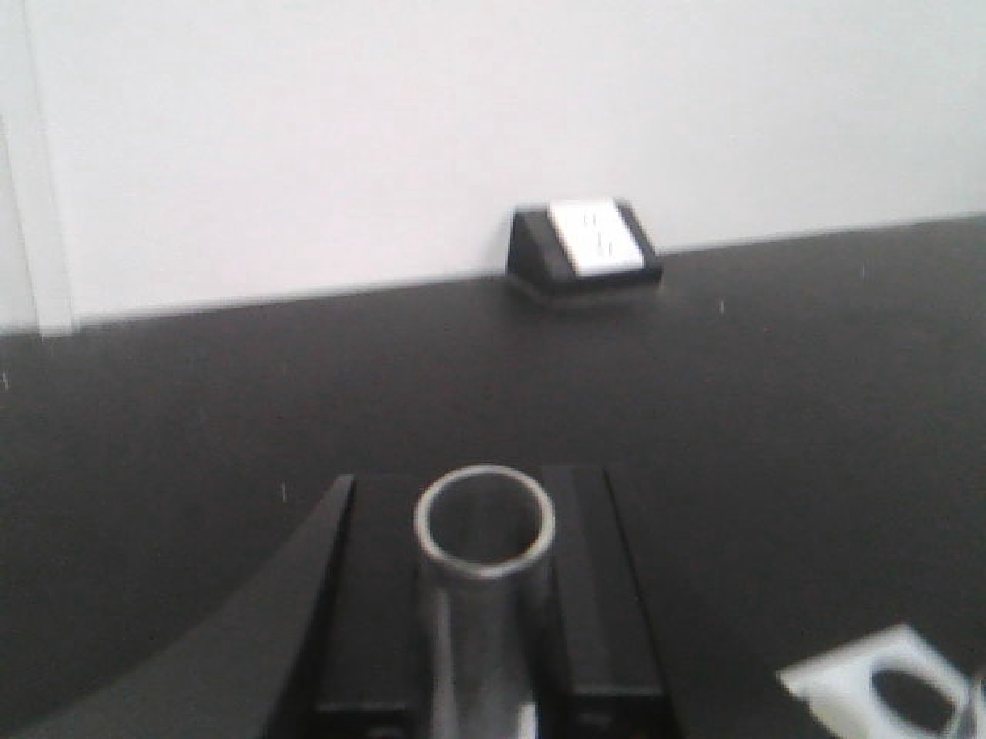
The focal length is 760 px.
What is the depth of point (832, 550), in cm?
46.1
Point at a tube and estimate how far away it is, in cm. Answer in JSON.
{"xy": [484, 516], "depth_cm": 10.0}
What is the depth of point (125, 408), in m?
0.529
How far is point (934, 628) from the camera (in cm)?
41.1
